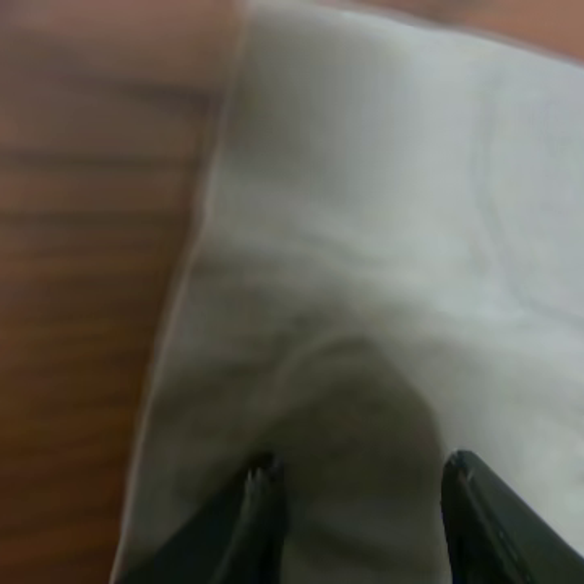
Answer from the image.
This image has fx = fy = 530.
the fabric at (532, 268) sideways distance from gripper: 42 millimetres right.
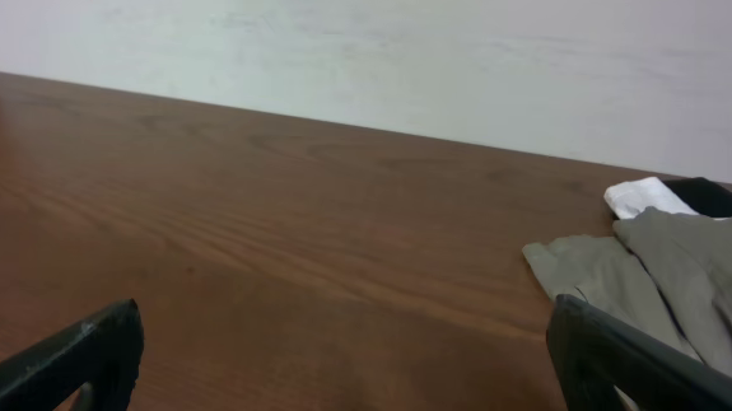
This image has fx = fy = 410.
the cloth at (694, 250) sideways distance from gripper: 262 millimetres right.
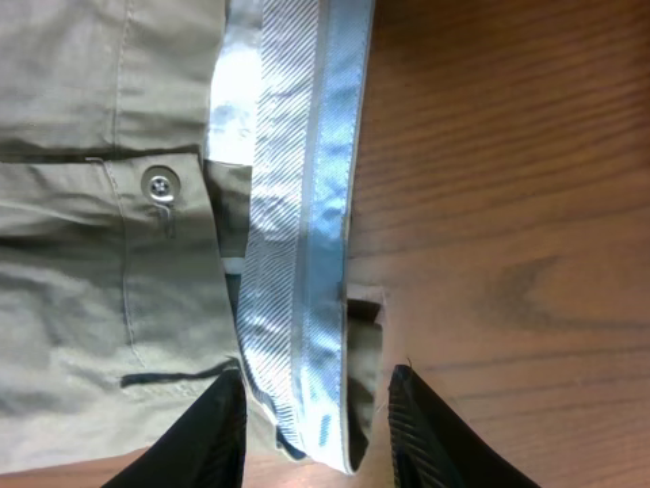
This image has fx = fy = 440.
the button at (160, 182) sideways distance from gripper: 62 millimetres left.
